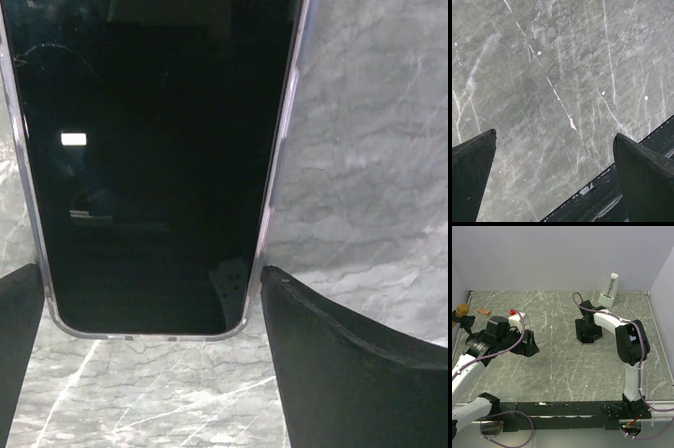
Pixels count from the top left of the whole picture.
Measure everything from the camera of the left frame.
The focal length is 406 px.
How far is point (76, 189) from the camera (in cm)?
12.9
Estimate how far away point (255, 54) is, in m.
0.107
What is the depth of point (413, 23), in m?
0.105
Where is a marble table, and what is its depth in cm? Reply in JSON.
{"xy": [417, 140], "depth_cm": 12.3}
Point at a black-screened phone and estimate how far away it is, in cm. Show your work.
Position in the image: (147, 140)
Edges: (20, 170), (280, 170)
Apparent span = 280 - 20 = 260 px
Actual span ≈ 8.2 cm
Distance = focal length * actual span / apparent span = 406 * 8.2 / 260 = 12.8 cm
